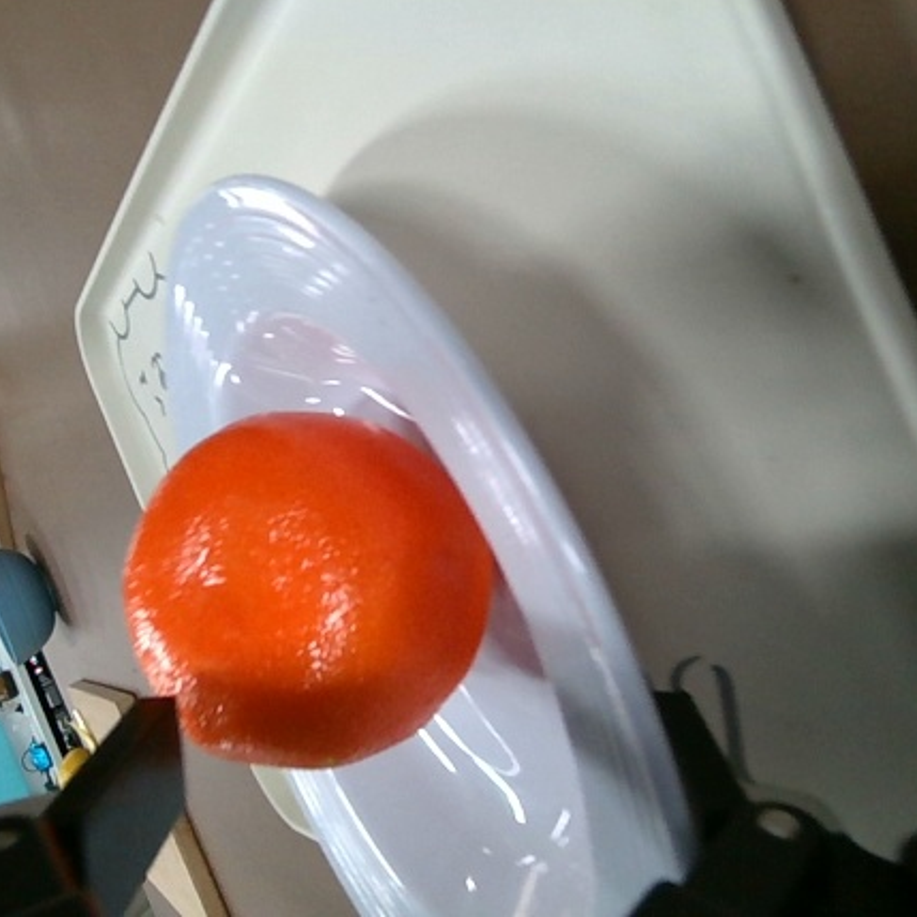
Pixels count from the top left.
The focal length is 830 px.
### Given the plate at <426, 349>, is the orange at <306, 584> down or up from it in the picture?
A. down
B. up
A.

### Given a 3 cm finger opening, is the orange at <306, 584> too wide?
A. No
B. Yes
B.

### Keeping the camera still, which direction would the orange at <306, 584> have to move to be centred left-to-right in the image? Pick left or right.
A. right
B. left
A.

